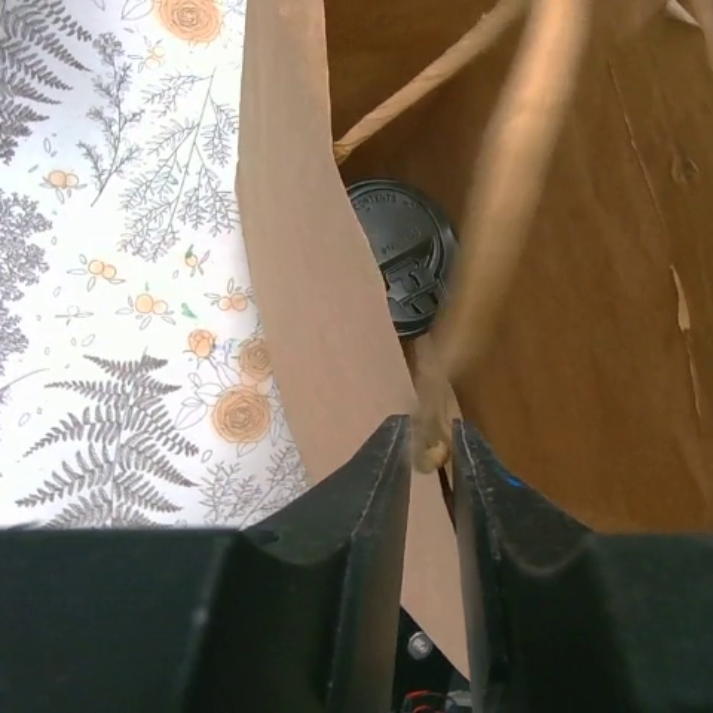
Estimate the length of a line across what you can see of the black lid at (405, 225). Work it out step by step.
Real size ≈ 7.7 cm
Opposite edges: (389, 180), (435, 309)
Size in pixels = √((435 − 389)² + (309 − 180)²) = 137 px
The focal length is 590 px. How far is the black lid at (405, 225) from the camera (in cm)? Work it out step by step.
Distance from the camera = focal length × real size / size in pixels = 590 × 7.7 / 137 = 33.2 cm
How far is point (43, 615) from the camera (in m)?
0.03
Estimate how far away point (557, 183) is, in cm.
21.2
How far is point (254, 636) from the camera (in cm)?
3.6
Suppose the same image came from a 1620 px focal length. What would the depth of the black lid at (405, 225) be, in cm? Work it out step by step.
Distance from the camera = focal length × real size / size in pixels = 1620 × 7.7 / 137 = 91.1 cm
